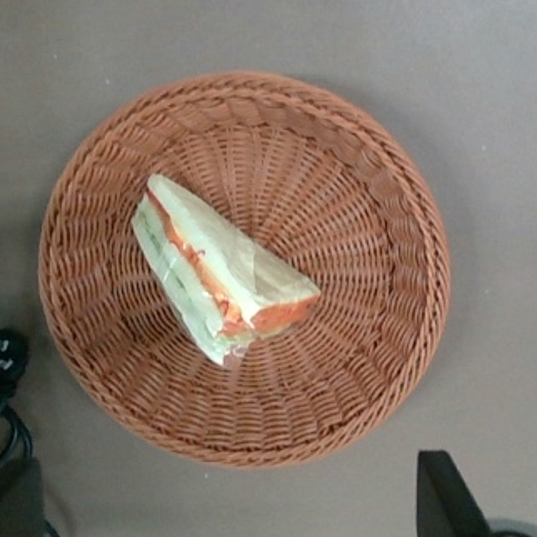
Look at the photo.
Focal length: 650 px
Q: Check the distance from my fingertips to the basket near column 296, row 164. Give it in cm. Number only.
A: 33.4
Q: Tell me how far the end effector's fingertips are from the sandwich near column 234, row 292. Give it in cm. Number only.
A: 26.6
